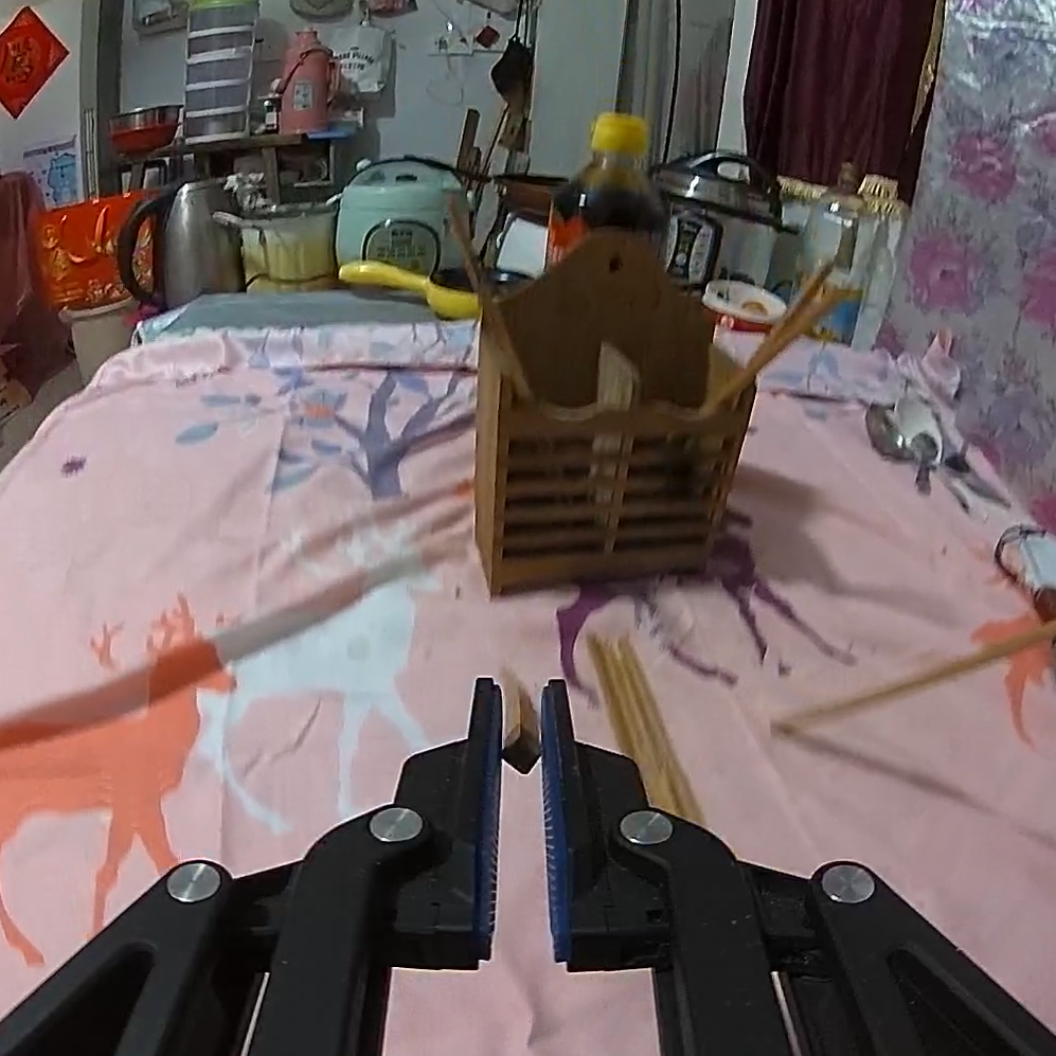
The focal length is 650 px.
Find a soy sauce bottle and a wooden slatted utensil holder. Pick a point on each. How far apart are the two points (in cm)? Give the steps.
Soy sauce bottle: pixel (614, 194), depth ≈ 34.6 cm
Wooden slatted utensil holder: pixel (603, 462), depth ≈ 35.0 cm
Gap across the image ≈ 16.3 cm
Depth gap = 35.0 - 34.6 = 0.4 cm
Straight-line distance = √(gap across the image² + depth gap²) = √(16.3² + 0.4²) = 16.3 cm
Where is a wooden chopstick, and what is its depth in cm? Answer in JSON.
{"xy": [803, 720], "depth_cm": 31.5}
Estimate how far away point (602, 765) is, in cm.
9.7
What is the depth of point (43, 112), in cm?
147.3
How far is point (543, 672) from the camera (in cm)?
33.4
